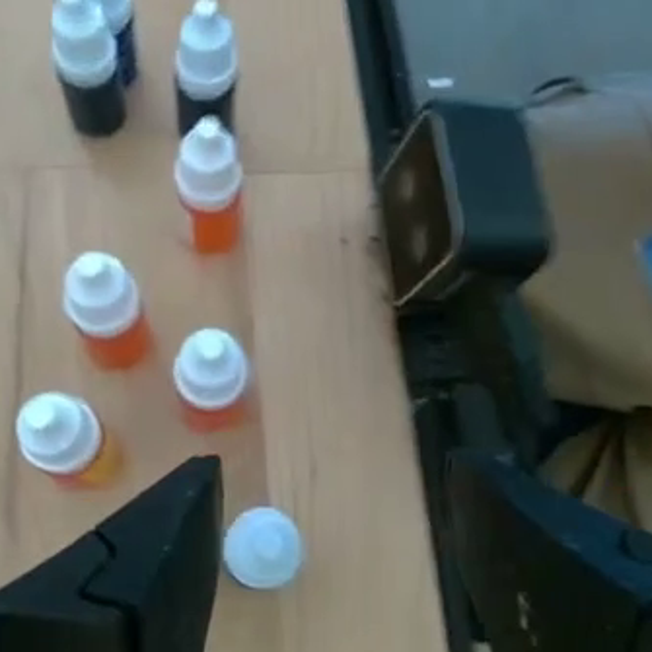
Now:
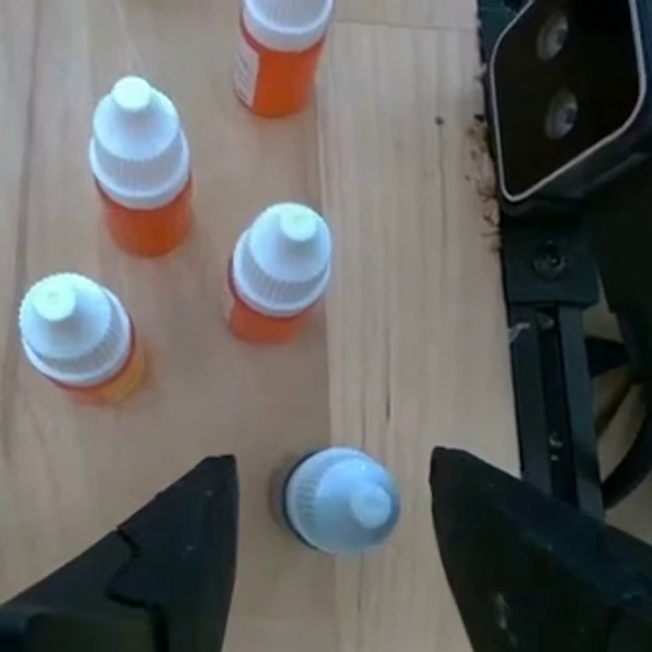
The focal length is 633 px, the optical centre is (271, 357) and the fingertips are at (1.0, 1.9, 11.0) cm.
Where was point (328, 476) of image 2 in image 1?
[254, 532]
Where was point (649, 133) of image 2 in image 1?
[466, 257]
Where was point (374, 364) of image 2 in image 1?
[301, 438]
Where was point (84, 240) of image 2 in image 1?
[67, 359]
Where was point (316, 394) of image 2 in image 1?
[254, 465]
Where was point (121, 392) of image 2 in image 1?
[97, 476]
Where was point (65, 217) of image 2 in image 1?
[51, 342]
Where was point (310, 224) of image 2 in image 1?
[219, 346]
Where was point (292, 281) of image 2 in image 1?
[216, 384]
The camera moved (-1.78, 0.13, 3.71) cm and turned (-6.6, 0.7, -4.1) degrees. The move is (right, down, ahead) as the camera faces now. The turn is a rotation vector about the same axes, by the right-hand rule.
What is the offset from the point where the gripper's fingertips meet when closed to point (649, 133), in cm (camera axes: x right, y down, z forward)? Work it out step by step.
In image 1: (466, 257)
Lens distortion: small
Corrected for the turn = (466, 257) rotated by (6.6, -0.7, 4.1) degrees = (472, 196)
Parallax in x = 472 - 649 = -177 px
Pixels from centre = 472 - 271 = 201 px
Depth = (focal length · move right - pixels from centre · move ahead) / parallax = (633 · (-1.78) - 201 · 3.71) / (-177) = (-1126.74 - 745.71) / (-177) = -1872.45 / (-177) = 10.6 cm
Right of the camera = (x - centre x) · depth / focal length = (649 - 271) · 10.6 / 633 = 6.3 cm
Down from the camera = (y - centre y) · depth / focal length = (133 - 357) · 10.6 / 633 = -3.8 cm
Offset = (right, down, depth) - fingertips = (6.3, -3.8, 10.6) - (1.0, 1.9, 11.0) = (5.3, -5.7, -0.4) cm
Would closing now pinch that exact spot? no
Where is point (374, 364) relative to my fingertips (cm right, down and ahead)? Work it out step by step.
In image 1: (301, 438)
Lens distortion: small
Corrected for the turn = (301, 438) rotated by (6.6, -0.7, 4.1) degrees = (290, 366)
Parallax in x = 290 - 374 = -84 px
Pixels from centre = 290 - 271 = 19 px
Depth = (focal length · move right - pixels from centre · move ahead) / parallax = (633 · (-1.78) - 19 · 3.71) / (-84) = (-1126.74 - 70.49) / (-84) = -1197.23 / (-84) = 14.3 cm
Right of the camera = (x - centre x) · depth / focal length = (374 - 271) · 14.3 / 633 = 2.3 cm
Down from the camera = (y - centre y) · depth / focal length = (364 - 357) · 14.3 / 633 = 0.2 cm
Offset = (right, down, depth) - fingertips = (2.3, 0.2, 14.3) - (1.0, 1.9, 11.0) = (1.3, -1.7, 3.3) cm
Would closing now pinch that exact spot? no
